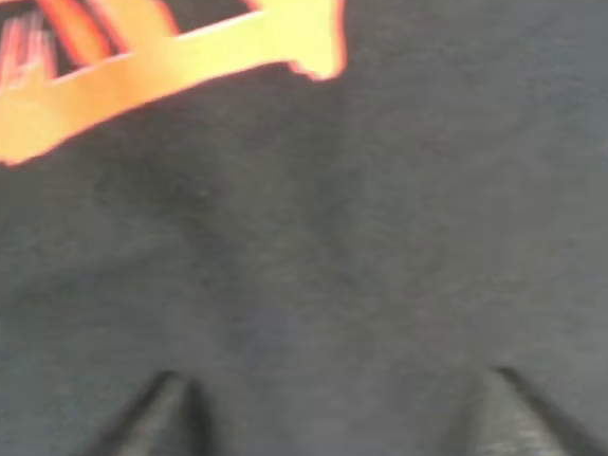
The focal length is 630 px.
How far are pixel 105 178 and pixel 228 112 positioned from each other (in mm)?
24

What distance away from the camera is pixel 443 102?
3.96 inches

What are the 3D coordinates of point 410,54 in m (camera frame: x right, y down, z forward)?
(0.016, -0.027, 0.099)

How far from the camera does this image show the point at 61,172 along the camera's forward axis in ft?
0.351

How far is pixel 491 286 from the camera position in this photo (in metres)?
0.111

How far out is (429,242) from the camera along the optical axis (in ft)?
0.356

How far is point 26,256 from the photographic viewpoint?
4.43 inches

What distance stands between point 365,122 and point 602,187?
0.132 feet

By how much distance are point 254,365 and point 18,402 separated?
0.150 ft

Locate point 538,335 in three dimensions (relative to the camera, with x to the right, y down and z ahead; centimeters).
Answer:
(4.2, 1.9, 11.3)

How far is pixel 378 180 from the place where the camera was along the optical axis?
0.105m

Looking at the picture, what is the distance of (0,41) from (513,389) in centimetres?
9.7

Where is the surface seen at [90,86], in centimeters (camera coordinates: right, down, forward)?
(-3.4, -2.2, 10.1)

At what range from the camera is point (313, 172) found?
105 millimetres

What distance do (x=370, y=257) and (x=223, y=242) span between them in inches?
1.01

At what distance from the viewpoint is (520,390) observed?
103 millimetres

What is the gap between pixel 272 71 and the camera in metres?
0.099

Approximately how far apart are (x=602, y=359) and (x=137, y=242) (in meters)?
0.085
